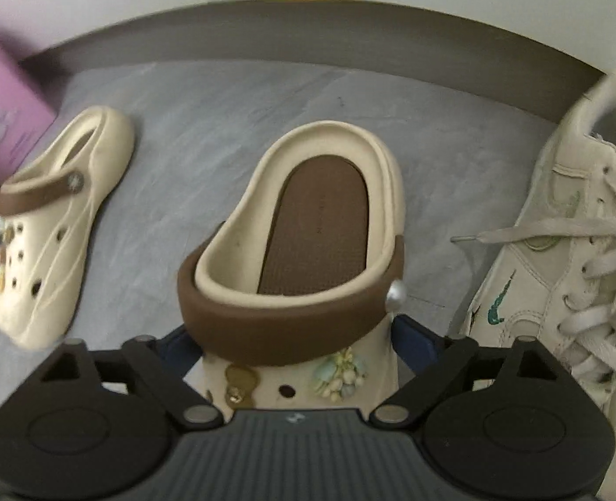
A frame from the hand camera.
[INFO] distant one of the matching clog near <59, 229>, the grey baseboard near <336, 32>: the grey baseboard
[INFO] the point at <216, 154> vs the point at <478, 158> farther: the point at <216, 154>
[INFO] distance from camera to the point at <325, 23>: 9 in
